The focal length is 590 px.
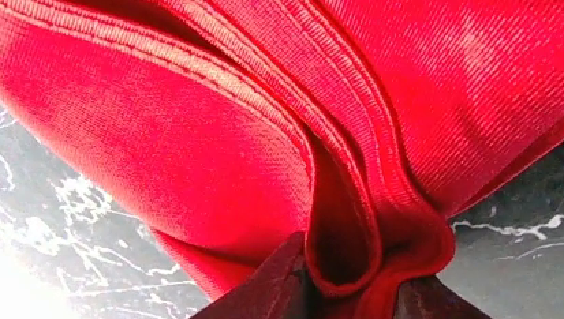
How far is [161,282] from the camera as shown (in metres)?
0.296

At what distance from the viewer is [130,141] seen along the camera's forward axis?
14.5cm

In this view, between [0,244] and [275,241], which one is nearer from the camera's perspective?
[275,241]

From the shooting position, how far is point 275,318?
9.1 centimetres

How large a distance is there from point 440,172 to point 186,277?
0.184 meters

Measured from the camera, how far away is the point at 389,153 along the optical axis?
10.5 cm

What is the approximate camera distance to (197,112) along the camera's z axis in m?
0.129

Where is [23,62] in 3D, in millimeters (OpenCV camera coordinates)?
(-57, -22, 141)

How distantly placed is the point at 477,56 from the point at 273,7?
3.6cm

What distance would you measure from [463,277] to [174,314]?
21.7 centimetres

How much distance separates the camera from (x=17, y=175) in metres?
0.317

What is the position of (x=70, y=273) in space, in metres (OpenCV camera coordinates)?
(-0.138, 0.076, 0.408)

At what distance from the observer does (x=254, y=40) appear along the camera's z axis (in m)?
0.109

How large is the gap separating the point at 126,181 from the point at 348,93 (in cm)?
7.5

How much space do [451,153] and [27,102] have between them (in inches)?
4.11

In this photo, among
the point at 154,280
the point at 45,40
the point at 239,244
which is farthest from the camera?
the point at 154,280

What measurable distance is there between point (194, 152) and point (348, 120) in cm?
4.5

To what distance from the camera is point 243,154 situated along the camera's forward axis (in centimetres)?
13.2

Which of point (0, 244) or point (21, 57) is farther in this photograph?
point (0, 244)

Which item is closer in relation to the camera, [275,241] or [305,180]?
[305,180]

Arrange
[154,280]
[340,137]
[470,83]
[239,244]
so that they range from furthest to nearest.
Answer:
[154,280]
[239,244]
[340,137]
[470,83]

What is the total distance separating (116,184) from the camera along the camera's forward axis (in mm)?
159

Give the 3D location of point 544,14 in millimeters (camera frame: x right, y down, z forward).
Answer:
(35, -19, 74)
